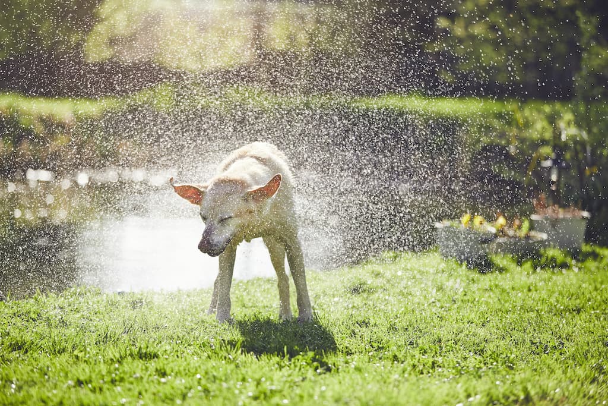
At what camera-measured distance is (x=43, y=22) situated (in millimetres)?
16984

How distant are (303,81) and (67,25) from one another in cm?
727

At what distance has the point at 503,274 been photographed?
7980 mm

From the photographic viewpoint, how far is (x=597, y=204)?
1196cm

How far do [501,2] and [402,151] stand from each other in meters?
6.75

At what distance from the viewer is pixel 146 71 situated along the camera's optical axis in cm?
1731

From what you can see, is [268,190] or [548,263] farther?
[548,263]

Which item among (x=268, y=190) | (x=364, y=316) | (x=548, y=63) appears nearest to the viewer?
(x=268, y=190)

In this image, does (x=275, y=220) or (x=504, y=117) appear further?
(x=504, y=117)

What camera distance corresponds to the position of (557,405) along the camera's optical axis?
398 cm

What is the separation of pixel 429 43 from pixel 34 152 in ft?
37.3

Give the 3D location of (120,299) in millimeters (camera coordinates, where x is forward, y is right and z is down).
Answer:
(6391, -2022, 1065)

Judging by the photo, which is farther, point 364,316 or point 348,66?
point 348,66

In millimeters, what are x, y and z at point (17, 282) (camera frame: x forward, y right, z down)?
(7578, -3738, 1030)

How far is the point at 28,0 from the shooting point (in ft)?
55.1

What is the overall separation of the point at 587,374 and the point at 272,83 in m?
13.0

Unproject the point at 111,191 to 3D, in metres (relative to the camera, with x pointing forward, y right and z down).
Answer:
(13.34, -4.41, -0.27)

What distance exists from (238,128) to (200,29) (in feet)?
17.1

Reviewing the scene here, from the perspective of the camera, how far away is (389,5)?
18797mm

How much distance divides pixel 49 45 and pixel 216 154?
661 cm

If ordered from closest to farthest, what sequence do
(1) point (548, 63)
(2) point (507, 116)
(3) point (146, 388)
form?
(3) point (146, 388) → (2) point (507, 116) → (1) point (548, 63)

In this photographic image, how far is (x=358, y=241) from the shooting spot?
1078 centimetres

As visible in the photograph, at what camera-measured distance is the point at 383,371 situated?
4.21 meters
